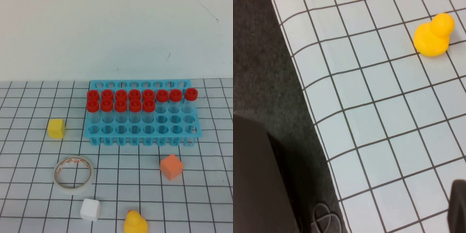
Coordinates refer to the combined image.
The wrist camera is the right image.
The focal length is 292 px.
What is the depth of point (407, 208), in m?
0.335
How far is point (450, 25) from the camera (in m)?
0.366
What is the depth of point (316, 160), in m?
1.164
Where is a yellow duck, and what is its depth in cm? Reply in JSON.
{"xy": [434, 36], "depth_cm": 37.6}
